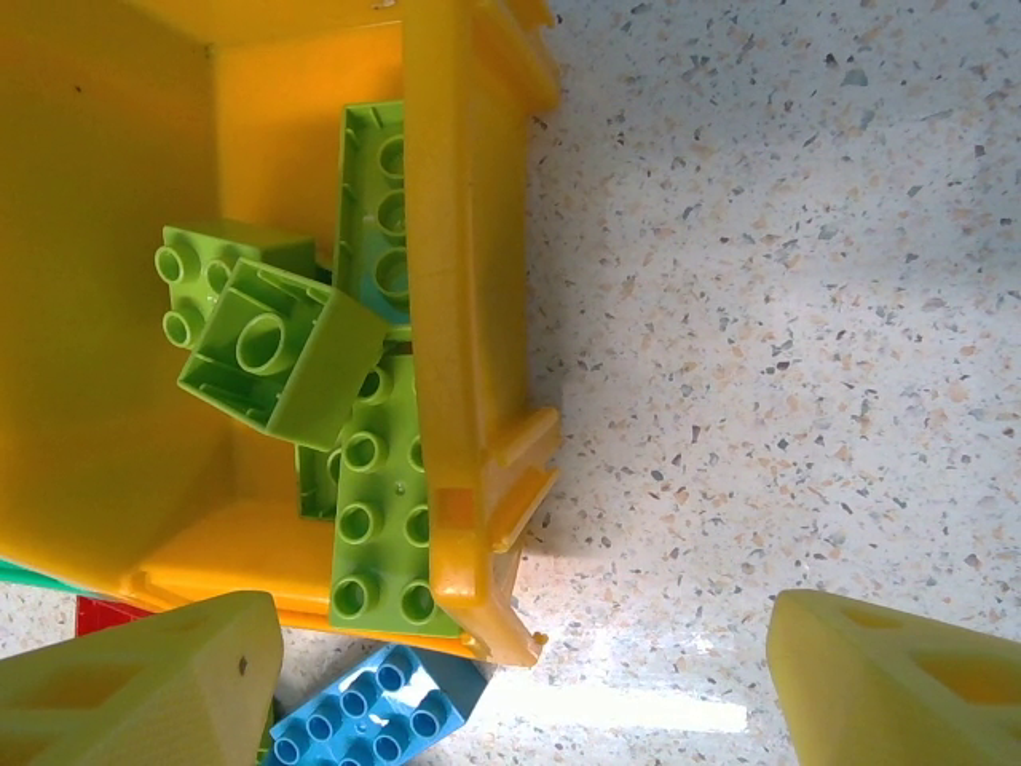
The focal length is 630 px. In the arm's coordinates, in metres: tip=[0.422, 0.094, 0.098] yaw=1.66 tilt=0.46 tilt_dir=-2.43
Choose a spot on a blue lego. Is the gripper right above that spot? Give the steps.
Blue lego: pixel (406, 698)
Where the gripper would land: (606, 484)
Gap right in the image ≈ -0.056 m
Gap up in the image ≈ -0.064 m
Image right, in the arm's axes = (cos(yaw), sin(yaw)) = (cos(1.66), sin(1.66)) = (-0.089, 0.996)
Image up, in the arm's axes = (-sin(yaw), cos(yaw)) = (-0.996, -0.089)
Move = gap right * image right + gap up * image up = -0.056 * (-0.089, 0.996) + (-0.064) * (-0.996, -0.089) = (0.069, -0.050) m
Goal = tip + move = (0.422, 0.094) + (0.069, -0.050) = (0.491, 0.044) m
Length of the move = sqrt(0.069^2 + (-0.050)^2) = 0.085 m
Lined up (within 0.02 m)? 0.085 >= 0.02, so no
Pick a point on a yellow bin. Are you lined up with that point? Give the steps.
Yellow bin: pixel (153, 112)
Where the gripper would land: (606, 484)
Gap right in the image ≈ -0.119 m
Gap up in the image ≈ 0.104 m
Image right, in the arm's axes = (cos(yaw), sin(yaw)) = (cos(1.66), sin(1.66)) = (-0.089, 0.996)
Image up, in the arm's axes = (-sin(yaw), cos(yaw)) = (-0.996, -0.089)
Move = gap right * image right + gap up * image up = -0.119 * (-0.089, 0.996) + 0.104 * (-0.996, -0.089) = (-0.093, -0.128) m
Goal = tip + move = (0.422, 0.094) + (-0.093, -0.128) = (0.329, -0.034) m
Length of the move = sqrt((-0.093)^2 + (-0.128)^2) = 0.158 m
Lined up (within 0.02 m)? 0.158 >= 0.02, so no
